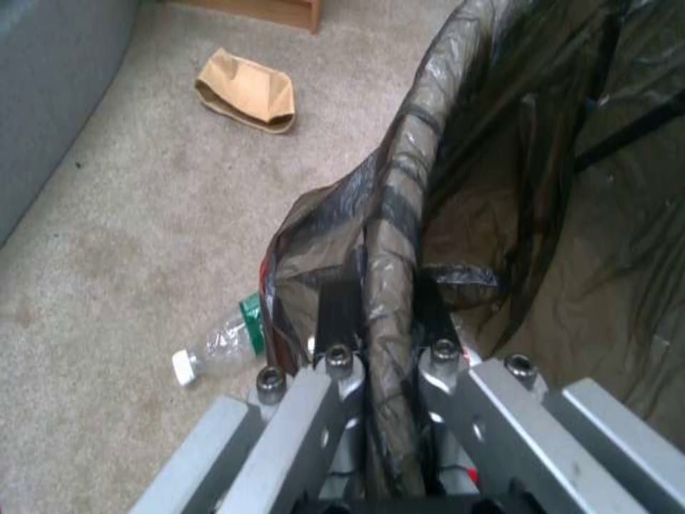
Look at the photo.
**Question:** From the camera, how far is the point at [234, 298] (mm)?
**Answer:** 534 millimetres

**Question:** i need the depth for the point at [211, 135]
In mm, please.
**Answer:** 678 millimetres

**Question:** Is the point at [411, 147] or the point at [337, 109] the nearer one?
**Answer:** The point at [411, 147]

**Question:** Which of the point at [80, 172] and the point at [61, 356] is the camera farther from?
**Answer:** The point at [80, 172]

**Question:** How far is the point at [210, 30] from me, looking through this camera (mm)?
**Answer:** 832 millimetres

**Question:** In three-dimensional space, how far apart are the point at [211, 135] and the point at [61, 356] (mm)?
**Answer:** 370 millimetres

